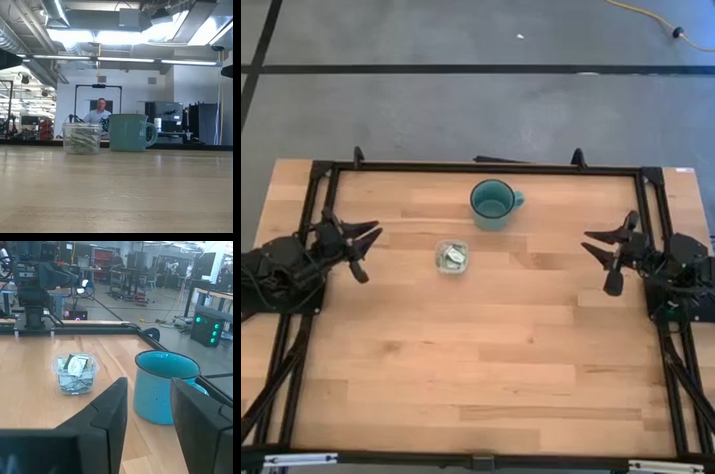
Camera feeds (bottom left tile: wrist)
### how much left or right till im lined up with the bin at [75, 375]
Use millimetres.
107 mm left

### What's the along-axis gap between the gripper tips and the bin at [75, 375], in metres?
Approximately 0.258 m

